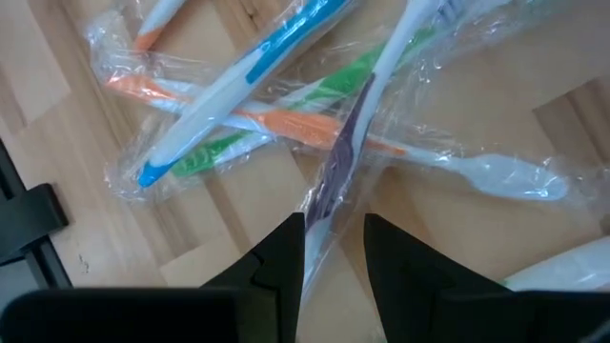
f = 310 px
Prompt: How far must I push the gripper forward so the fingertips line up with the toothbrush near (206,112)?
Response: 2.7cm

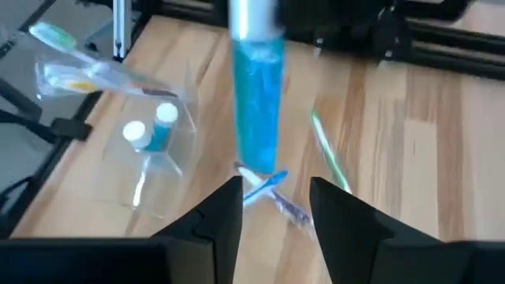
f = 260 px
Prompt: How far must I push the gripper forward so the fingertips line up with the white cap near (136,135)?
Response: 15.0cm

